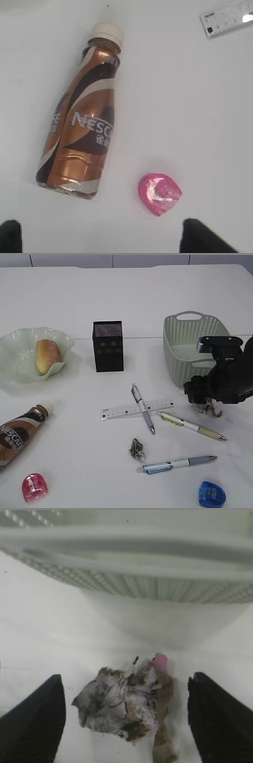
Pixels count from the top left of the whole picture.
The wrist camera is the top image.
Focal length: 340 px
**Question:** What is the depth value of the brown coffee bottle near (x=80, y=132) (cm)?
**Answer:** 28.8 centimeters

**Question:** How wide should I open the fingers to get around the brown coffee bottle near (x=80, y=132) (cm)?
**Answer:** 5.0 centimeters

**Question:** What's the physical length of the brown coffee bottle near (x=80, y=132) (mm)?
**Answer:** 163 millimeters

